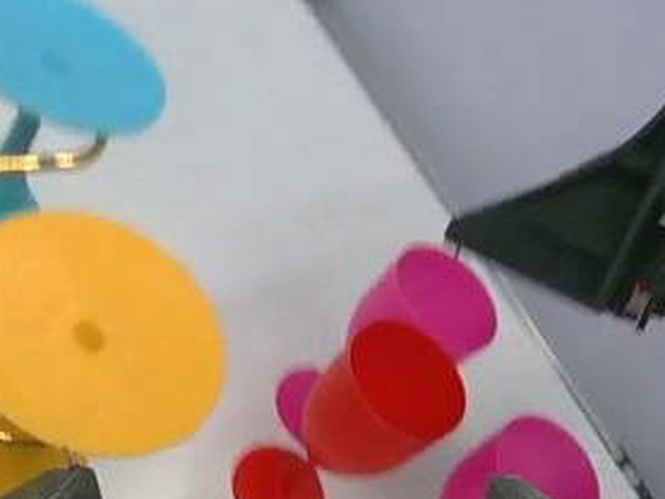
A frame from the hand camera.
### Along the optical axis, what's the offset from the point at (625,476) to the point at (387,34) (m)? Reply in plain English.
The point at (387,34) sits deeper in the scene than the point at (625,476), by 0.162 meters.

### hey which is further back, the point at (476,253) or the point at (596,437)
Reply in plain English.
Between the point at (476,253) and the point at (596,437), the one lying at greater depth is the point at (596,437).

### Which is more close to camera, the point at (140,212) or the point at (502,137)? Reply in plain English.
In this photo, of the point at (140,212) and the point at (502,137), the one closer to the camera is the point at (140,212).

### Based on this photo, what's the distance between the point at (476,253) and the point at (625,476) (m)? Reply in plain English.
The direct distance between the point at (476,253) and the point at (625,476) works out to 0.568 meters.

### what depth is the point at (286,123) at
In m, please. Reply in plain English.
The range from the camera to the point at (286,123) is 0.905 meters.

